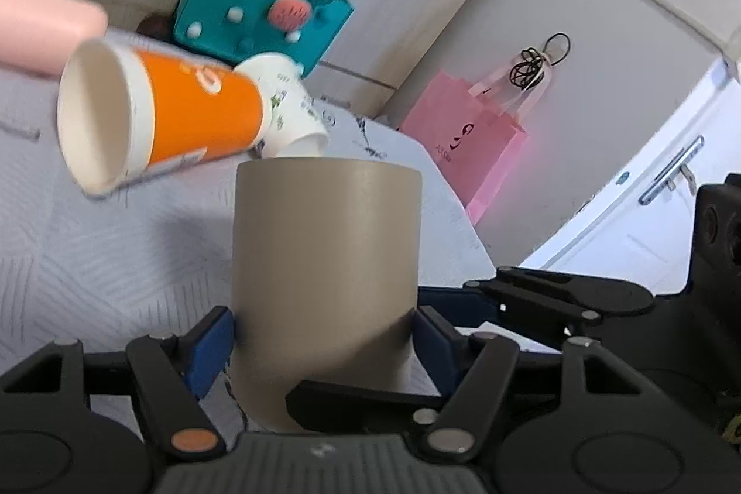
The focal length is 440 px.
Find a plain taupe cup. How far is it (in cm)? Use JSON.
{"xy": [323, 254], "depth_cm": 13.6}
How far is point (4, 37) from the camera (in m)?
0.23
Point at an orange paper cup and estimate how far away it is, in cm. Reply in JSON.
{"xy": [155, 117], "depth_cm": 21.6}
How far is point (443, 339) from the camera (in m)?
0.12
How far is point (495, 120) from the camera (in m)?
0.92
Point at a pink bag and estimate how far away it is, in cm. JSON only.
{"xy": [479, 138], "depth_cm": 94.8}
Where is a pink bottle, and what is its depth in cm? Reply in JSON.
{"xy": [33, 26], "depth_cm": 23.7}
